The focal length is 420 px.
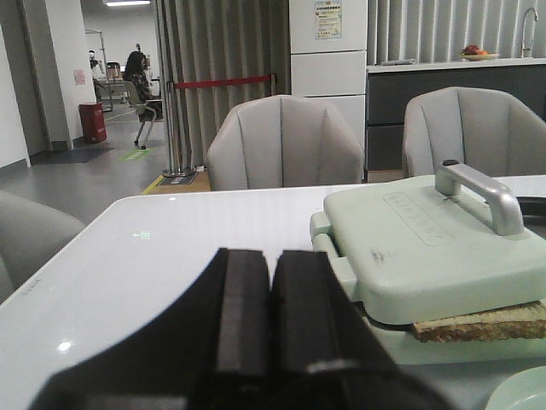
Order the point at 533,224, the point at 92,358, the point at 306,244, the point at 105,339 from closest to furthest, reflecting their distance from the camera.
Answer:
the point at 92,358 → the point at 105,339 → the point at 533,224 → the point at 306,244

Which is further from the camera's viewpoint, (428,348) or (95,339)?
(95,339)

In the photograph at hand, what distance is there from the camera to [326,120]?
136.5 centimetres

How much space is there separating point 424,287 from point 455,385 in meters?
0.102

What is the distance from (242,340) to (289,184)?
134.2cm

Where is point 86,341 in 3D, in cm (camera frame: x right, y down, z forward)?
(-20.0, 16.5, 45.0)

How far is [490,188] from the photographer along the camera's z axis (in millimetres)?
390

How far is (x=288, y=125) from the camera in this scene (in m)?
1.411

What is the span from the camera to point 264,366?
73mm

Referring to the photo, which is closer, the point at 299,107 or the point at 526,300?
the point at 526,300

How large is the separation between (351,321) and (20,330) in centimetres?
50.8

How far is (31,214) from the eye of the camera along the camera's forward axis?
28.67 inches

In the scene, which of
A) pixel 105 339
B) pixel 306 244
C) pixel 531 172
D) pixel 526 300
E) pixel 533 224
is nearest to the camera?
pixel 526 300

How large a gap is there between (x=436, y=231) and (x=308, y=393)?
0.370 m

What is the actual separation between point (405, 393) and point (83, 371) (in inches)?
1.93

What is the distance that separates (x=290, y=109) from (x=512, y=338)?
114.3 centimetres

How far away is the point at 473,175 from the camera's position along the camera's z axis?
42.4cm

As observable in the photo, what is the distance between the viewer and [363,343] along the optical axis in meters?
0.078

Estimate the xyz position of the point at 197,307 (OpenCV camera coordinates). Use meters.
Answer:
(-0.016, 0.025, 0.086)

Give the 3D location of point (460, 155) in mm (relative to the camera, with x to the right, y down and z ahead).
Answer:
(622, -103, 1404)

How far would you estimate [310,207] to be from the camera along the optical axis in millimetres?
820

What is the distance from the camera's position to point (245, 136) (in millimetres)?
1375

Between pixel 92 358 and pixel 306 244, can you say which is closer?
pixel 92 358
